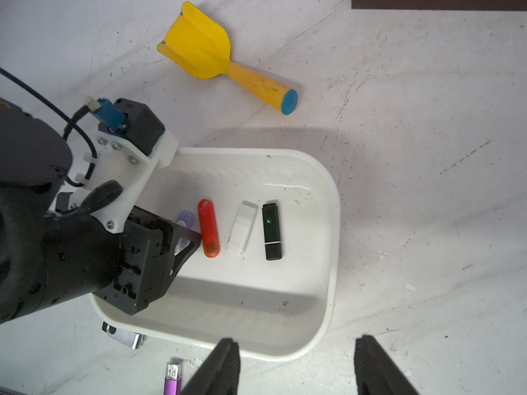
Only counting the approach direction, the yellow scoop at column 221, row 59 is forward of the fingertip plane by 11.6 inches.
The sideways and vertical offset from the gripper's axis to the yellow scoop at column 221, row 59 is 3.8 inches to the left and 4.4 inches up.
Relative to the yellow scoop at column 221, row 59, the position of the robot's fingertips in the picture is lower.
